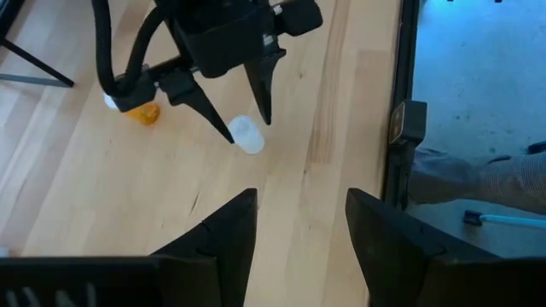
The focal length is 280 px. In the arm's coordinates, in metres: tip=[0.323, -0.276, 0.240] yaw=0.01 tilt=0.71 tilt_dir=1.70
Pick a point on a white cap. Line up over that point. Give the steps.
White cap: pixel (247, 136)
Where the gripper would land: (305, 241)
Offset right in the image: about -0.063 m
Offset up in the image: about 0.120 m
Image right, in the arm's axes = (cos(yaw), sin(yaw)) = (cos(0.01), sin(0.01)) = (1.000, 0.010)
Image up, in the arm's axes = (-sin(yaw), cos(yaw)) = (-0.010, 1.000)
Move = offset right * image right + offset up * image up = -0.063 * (1.000, 0.010) + 0.120 * (-0.010, 1.000) = (-0.064, 0.119) m
New position = tip + move = (0.323, -0.276) + (-0.064, 0.119) = (0.259, -0.157) m
Length of the move = sqrt((-0.064)^2 + 0.119^2) = 0.135 m
Lined up before the move (within 0.02 m)? 0.135 >= 0.02, so no
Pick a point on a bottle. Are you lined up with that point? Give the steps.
Bottle: pixel (145, 113)
Where the gripper would land: (305, 241)
Offset right in the image: about -0.226 m
Offset up in the image: about 0.181 m
Image right, in the arm's axes = (cos(yaw), sin(yaw)) = (cos(0.01), sin(0.01)) = (1.000, 0.010)
Image up, in the arm's axes = (-sin(yaw), cos(yaw)) = (-0.010, 1.000)
Move = offset right * image right + offset up * image up = -0.226 * (1.000, 0.010) + 0.181 * (-0.010, 1.000) = (-0.228, 0.179) m
New position = tip + move = (0.323, -0.276) + (-0.228, 0.179) = (0.095, -0.097) m
Length of the move = sqrt((-0.228)^2 + 0.179^2) = 0.290 m
Lined up (within 0.02 m)? 0.290 >= 0.02, so no
